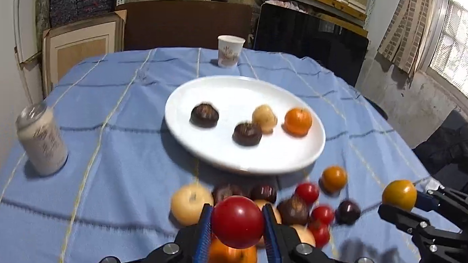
Am I right that the red tomato at (238,222) is wider than 6cm?
nope
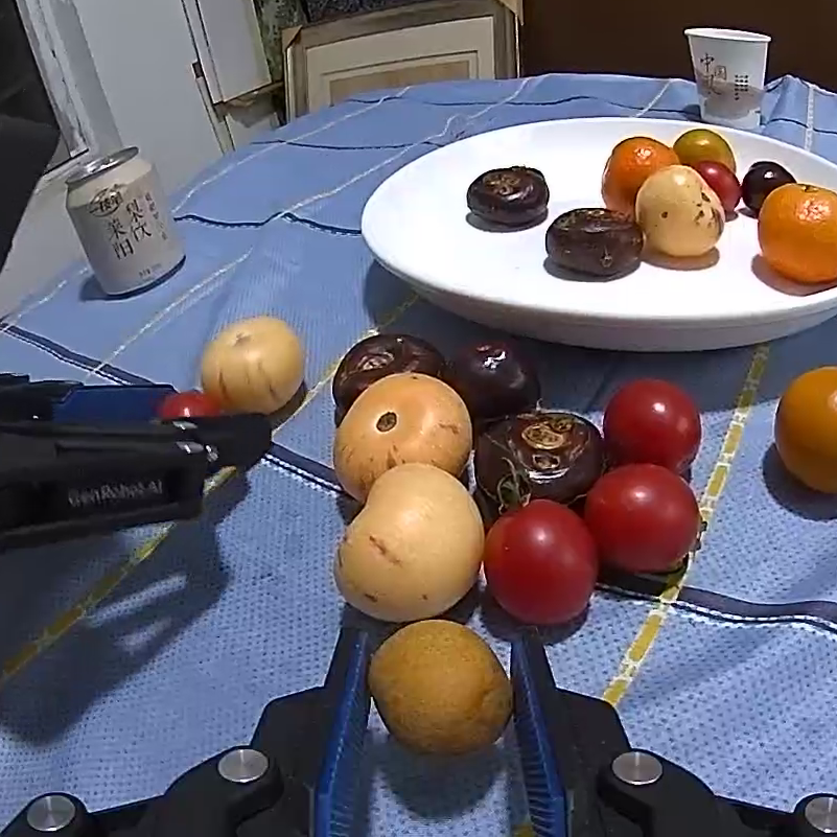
Am I right that the small brown-yellow fruit at (440,687) is wider than 1cm?
yep
